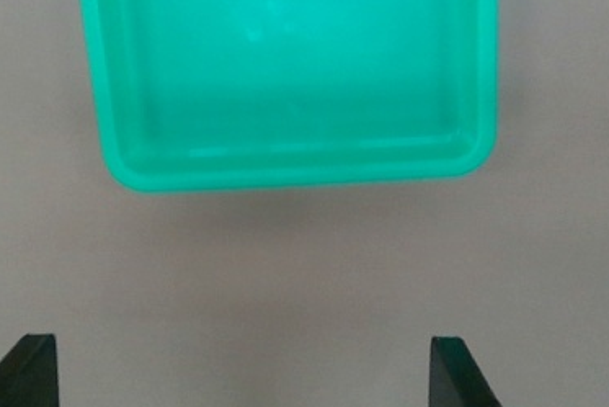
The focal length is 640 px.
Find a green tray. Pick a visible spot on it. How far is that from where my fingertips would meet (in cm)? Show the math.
Where the fingertips would meet: pixel (246, 351), depth ≈ 16.4 cm
Green tray: pixel (289, 10), depth ≈ 54.1 cm
Ahead = object depth − fingertip depth = 54.1 − 16.4 = 37.7 cm
Right of the fingertips ≈ 1.4 cm
Down from the fingertips ≈ -14.8 cm
Distance = √(ahead² + right² + down²) = √(37.7² + 1.4² + (-14.8)²) = 40.5 cm
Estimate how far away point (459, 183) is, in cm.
57.8
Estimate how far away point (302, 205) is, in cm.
59.1
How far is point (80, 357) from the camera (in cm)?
64.6
